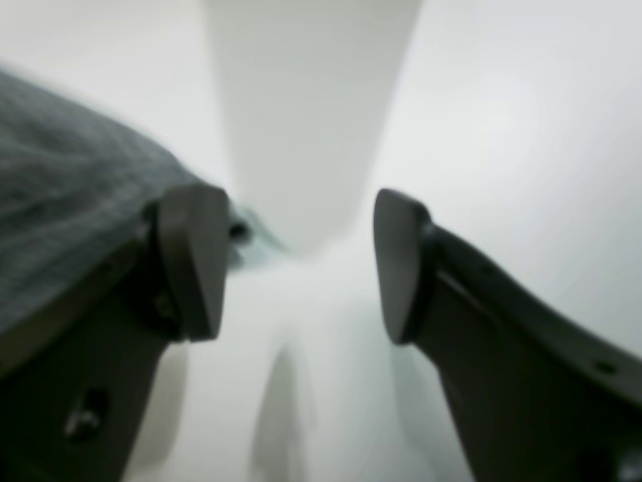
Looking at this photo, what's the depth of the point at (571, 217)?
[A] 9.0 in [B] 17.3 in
A
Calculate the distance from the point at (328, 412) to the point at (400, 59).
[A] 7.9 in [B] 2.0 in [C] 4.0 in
A
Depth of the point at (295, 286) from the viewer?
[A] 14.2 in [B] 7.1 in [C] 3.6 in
B
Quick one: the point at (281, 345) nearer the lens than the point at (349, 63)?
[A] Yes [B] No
A
